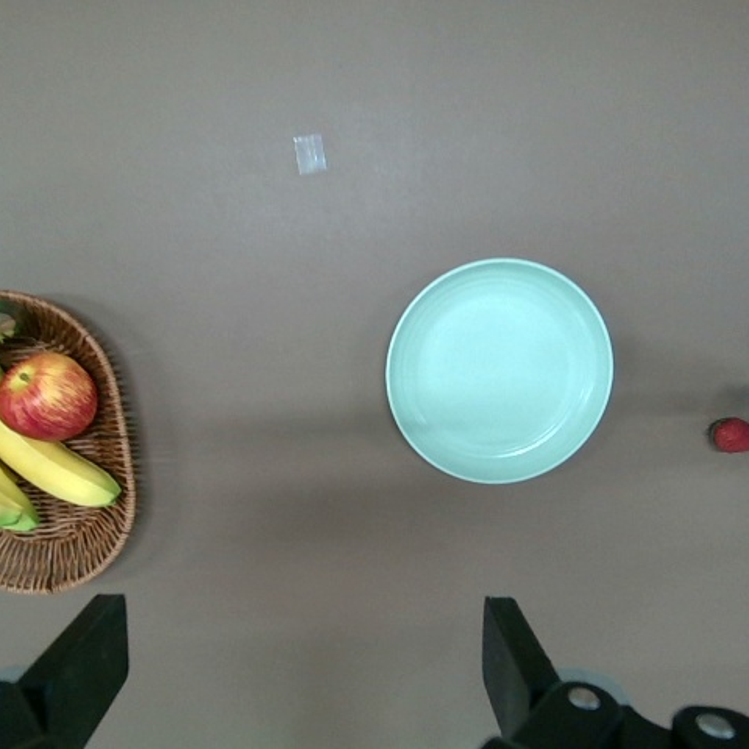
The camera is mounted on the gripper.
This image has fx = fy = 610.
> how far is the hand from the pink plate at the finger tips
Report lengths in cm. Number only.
Not found.
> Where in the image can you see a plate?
(500, 370)
